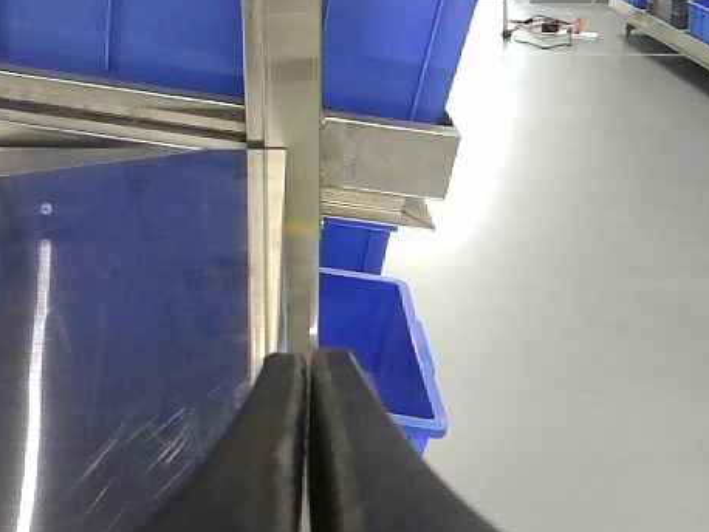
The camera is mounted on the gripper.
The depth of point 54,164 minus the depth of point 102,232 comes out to 99 millimeters.
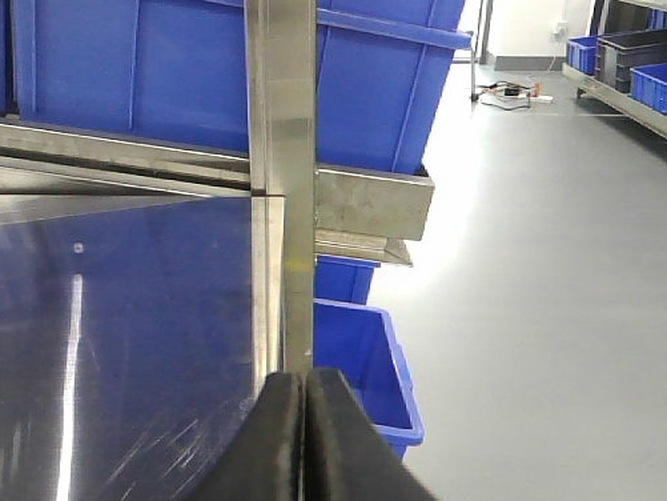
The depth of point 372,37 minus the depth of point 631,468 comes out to -751 millimeters.
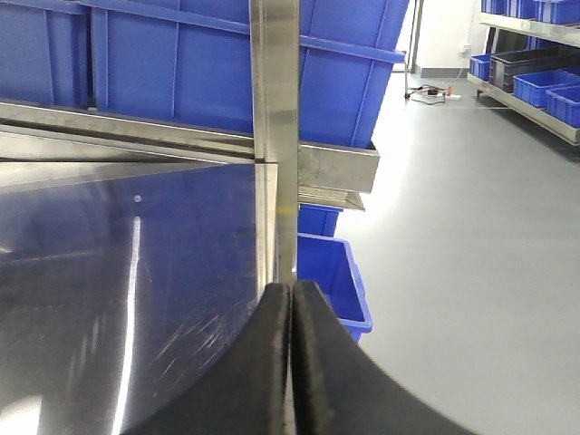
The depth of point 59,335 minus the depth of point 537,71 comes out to -3335 millimeters.
